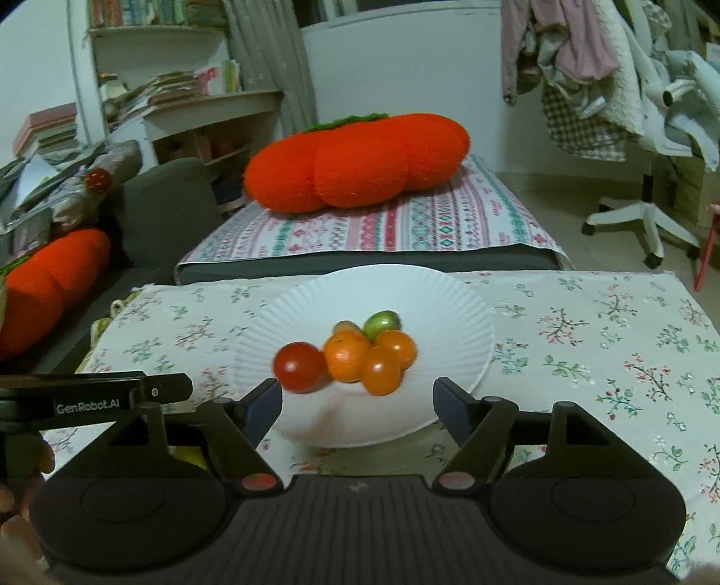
Camera-to-spot at pixel (622, 171) range in cm? Number only.
129.9
Which object has the greater depth, the spot at pixel (74, 293) or the spot at pixel (150, 150)?
spot at pixel (150, 150)
From the spot at pixel (74, 293), how far is the spot at pixel (290, 183) in cm? Number only.
37.6
Tell me the distance between the spot at pixel (150, 150) and the spot at pixel (609, 95). Measure in cm. Number only.
144.4
